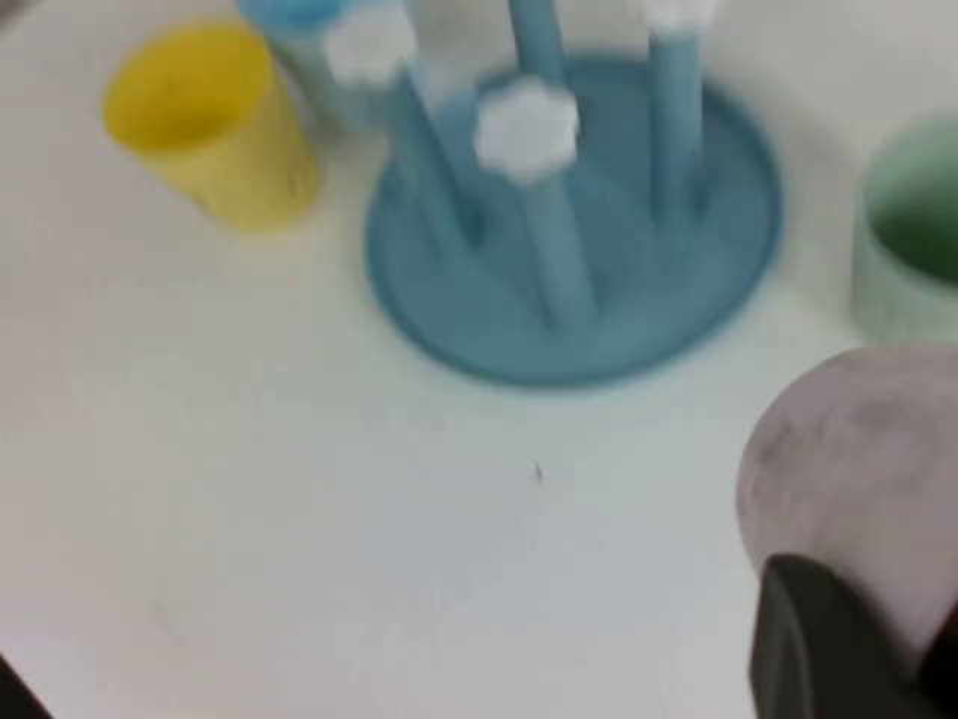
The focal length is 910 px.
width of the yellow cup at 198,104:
67 mm
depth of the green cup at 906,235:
349 mm
